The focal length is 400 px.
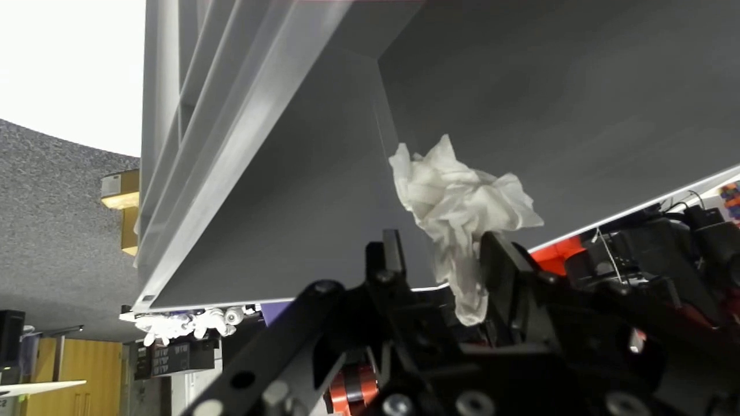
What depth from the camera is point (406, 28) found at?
658 mm

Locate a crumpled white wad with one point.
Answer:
(463, 197)

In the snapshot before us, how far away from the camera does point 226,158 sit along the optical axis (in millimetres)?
161

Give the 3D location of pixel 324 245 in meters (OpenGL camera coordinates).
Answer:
(-0.051, -0.049, -0.500)

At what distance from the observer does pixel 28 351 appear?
4.782m

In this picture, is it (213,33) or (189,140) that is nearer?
(213,33)

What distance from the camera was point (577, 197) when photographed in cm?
41.3

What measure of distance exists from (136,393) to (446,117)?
288.11 inches

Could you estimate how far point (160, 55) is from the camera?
410mm

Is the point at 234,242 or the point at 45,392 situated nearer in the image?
the point at 234,242

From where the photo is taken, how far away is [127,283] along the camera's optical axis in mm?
3951

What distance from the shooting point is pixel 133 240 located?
7.253ft

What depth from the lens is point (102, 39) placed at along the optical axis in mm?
578

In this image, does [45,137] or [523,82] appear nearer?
[523,82]

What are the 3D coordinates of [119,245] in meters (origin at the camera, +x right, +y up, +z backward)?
(-1.886, -0.293, -3.058)

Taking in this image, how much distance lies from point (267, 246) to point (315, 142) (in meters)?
0.179

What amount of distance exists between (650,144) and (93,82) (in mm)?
773

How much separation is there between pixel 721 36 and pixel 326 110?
1.466ft
